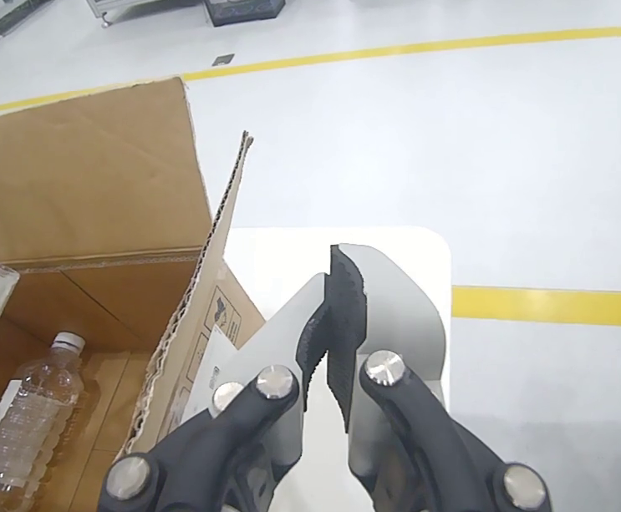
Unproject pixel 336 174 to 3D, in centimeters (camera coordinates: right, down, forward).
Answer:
(8.2, -29.8, 151.5)

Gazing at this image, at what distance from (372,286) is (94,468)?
0.42 metres

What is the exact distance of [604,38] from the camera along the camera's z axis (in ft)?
5.58

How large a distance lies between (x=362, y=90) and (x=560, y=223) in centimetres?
108.3

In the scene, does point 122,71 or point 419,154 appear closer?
point 419,154

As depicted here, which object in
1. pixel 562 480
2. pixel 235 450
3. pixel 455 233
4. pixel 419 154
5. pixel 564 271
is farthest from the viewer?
pixel 419 154

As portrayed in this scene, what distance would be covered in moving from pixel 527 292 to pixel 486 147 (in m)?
0.63

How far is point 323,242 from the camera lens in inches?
19.74

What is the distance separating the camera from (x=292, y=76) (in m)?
2.07

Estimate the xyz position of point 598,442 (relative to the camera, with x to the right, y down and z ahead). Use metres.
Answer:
(0.610, 0.399, 0.779)

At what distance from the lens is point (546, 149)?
135.4 centimetres

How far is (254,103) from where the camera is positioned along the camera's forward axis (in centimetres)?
198.9

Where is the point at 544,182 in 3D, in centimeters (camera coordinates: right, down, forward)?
(74.9, -23.7, 125.8)

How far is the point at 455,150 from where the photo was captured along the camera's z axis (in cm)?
144.8

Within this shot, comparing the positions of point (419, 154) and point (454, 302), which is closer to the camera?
point (454, 302)

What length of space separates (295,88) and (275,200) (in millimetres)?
775

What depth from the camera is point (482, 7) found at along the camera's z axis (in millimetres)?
2120

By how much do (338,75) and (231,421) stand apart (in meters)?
2.11

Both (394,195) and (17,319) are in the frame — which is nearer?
(17,319)

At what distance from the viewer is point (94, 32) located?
327.7 centimetres

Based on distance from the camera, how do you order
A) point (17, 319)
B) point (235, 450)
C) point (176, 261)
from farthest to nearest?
point (17, 319), point (176, 261), point (235, 450)

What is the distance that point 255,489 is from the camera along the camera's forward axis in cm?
7.8

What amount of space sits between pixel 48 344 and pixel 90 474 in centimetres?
17.9
